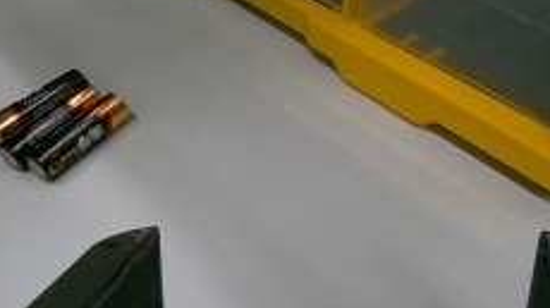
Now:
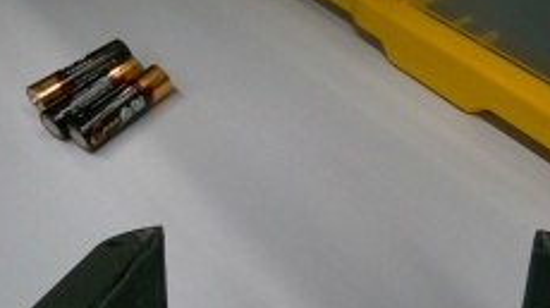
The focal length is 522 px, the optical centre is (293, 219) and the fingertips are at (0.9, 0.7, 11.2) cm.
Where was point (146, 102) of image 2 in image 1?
[104, 130]
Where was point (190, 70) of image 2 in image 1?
[146, 96]
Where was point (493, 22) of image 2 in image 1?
[439, 39]
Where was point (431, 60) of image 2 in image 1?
[382, 78]
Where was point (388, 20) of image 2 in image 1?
[339, 40]
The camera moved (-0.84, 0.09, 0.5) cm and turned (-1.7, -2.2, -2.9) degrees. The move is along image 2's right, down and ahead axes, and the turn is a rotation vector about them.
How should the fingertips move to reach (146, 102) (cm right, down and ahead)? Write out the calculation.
In image 1: (104, 130)
Lens distortion: small
Without the rotation = (104, 130) rotated by (1.7, 2.2, 2.9) degrees = (130, 106)
Parallax in x = 130 - 146 = -16 px
Pixels from centre = 130 - 293 = -163 px
Depth = (focal length * move right - pixels from centre * move ahead) / parallax = (522 * (-0.84) - (-163) * 0.5) / (-16) = (-438.48 - (-81.5)) / (-16) = -356.98 / (-16) = 22.3 cm
Right of the camera = (x - centre x) * depth / focal length = (146 - 293) * 22.3 / 522 = -6.3 cm
Down from the camera = (y - centre y) * depth / focal length = (102 - 219) * 22.3 / 522 = -5.0 cm
From the fingertips = (right, down, depth) - fingertips = (-6.3, -5.0, 22.3) - (0.9, 0.7, 11.2) = (-7.2, -5.7, 11.1) cm
Between the fingers? no
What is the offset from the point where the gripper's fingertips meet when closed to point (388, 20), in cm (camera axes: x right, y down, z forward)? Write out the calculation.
In image 1: (339, 40)
Lens distortion: small
Without the rotation = (339, 40) rotated by (1.7, 2.2, 2.9) degrees = (369, 25)
Parallax in x = 369 - 388 = -19 px
Pixels from centre = 369 - 293 = 76 px
Depth = (focal length * move right - pixels from centre * move ahead) / parallax = (522 * (-0.84) - 76 * 0.5) / (-19) = (-438.48 - 38) / (-19) = -476.48 / (-19) = 25.1 cm
Right of the camera = (x - centre x) * depth / focal length = (388 - 293) * 25.1 / 522 = 4.6 cm
Down from the camera = (y - centre y) * depth / focal length = (20 - 219) * 25.1 / 522 = -9.6 cm
From the fingertips = (right, down, depth) - fingertips = (4.6, -9.6, 25.1) - (0.9, 0.7, 11.2) = (3.7, -10.3, 13.9) cm
Between the fingers? no
